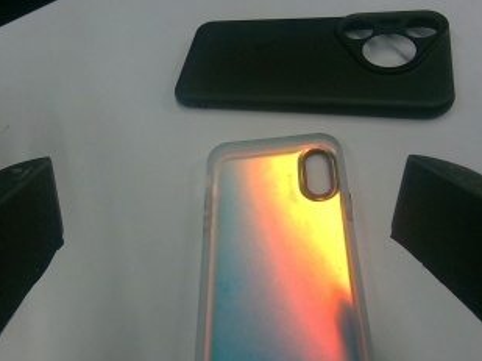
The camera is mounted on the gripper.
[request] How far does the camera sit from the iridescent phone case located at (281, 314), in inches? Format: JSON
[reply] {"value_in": 6.2}
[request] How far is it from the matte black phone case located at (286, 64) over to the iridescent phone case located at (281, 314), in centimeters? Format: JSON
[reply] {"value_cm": 14.9}
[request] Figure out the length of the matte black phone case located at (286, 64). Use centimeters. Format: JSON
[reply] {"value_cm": 16.2}
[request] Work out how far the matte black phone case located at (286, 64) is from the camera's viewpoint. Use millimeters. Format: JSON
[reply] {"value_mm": 218}
